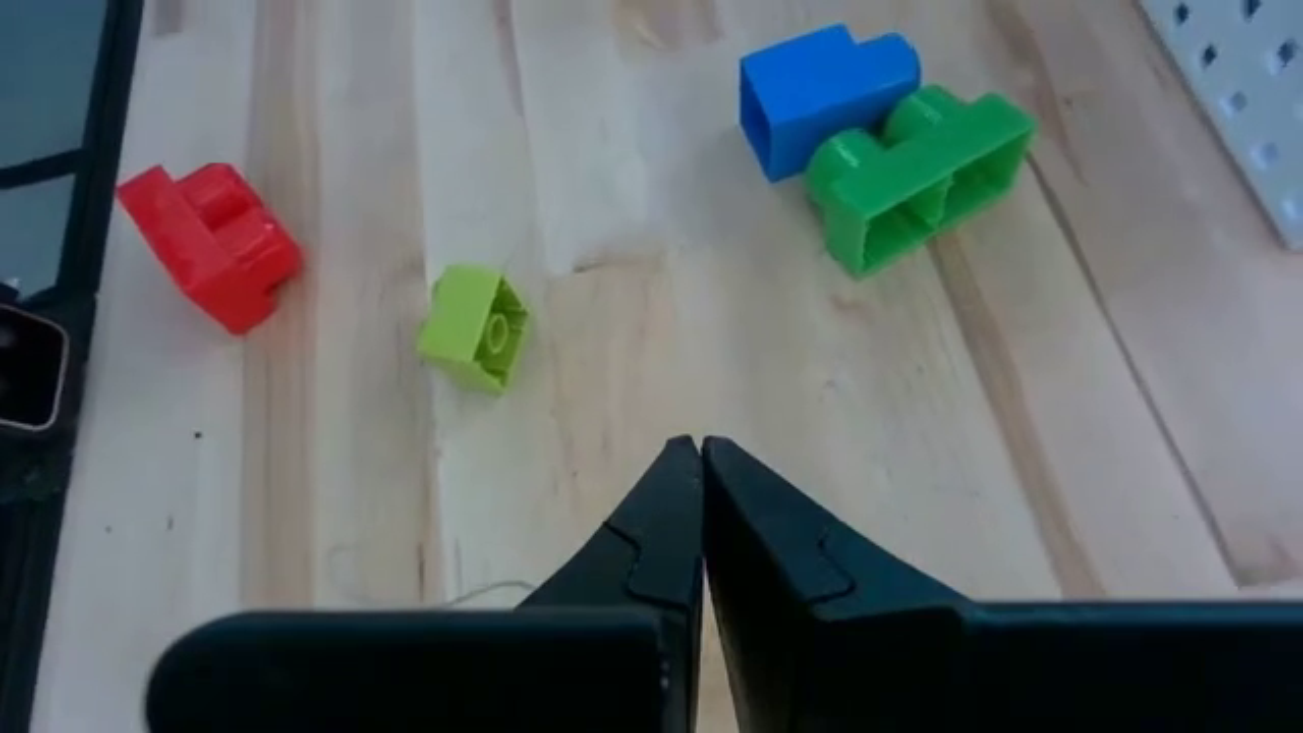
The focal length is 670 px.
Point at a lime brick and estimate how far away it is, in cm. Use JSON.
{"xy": [475, 324], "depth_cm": 20.4}
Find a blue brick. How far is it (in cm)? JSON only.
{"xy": [813, 92], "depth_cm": 21.8}
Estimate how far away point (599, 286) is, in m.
0.238
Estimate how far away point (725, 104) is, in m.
0.259
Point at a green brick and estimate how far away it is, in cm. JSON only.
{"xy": [921, 174], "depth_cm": 20.0}
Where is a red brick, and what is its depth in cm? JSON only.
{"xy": [206, 241], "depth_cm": 23.1}
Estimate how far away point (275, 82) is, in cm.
29.9
